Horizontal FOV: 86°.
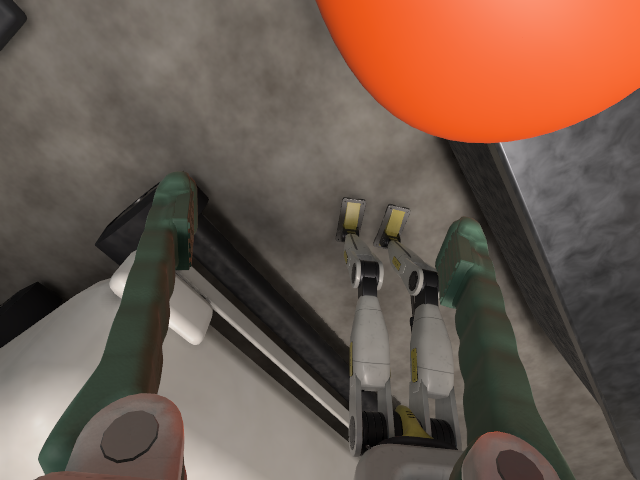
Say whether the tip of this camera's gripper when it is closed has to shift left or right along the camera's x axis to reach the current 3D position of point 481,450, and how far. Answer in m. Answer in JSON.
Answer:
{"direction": "right", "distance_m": 0.032}

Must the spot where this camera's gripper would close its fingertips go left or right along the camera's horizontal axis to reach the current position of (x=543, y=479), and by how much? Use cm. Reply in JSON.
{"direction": "right", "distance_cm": 4.3}

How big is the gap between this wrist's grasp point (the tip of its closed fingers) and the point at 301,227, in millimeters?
1429

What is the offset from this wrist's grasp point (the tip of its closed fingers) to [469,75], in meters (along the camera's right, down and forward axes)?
(0.126, -0.131, 0.116)

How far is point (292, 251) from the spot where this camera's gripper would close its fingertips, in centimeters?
150.2

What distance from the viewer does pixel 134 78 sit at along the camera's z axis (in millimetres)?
1270

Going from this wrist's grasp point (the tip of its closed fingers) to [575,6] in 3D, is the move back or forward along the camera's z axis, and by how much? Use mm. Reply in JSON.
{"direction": "forward", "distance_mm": 69}

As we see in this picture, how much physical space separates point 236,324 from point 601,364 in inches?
43.93

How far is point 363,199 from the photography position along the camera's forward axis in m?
1.520

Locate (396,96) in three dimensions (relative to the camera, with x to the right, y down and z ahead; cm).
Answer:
(7.4, -14.0, 33.3)

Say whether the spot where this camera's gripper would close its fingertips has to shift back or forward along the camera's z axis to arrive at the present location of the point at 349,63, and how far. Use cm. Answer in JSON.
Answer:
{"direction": "forward", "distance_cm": 15.9}

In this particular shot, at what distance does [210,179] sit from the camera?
1477mm

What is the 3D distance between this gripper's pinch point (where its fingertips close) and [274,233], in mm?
1458

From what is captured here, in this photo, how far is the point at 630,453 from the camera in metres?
1.175

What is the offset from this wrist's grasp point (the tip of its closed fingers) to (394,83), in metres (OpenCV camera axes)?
(0.068, -0.137, 0.144)

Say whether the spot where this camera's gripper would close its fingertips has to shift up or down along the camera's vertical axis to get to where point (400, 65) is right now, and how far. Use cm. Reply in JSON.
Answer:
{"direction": "up", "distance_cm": 14.5}

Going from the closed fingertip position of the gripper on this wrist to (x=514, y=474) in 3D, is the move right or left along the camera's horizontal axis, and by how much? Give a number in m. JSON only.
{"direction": "right", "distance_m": 0.037}

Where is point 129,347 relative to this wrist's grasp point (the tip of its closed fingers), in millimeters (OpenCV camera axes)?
(-47, 35, -95)

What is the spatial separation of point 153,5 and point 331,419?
8.161ft

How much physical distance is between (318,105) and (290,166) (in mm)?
271
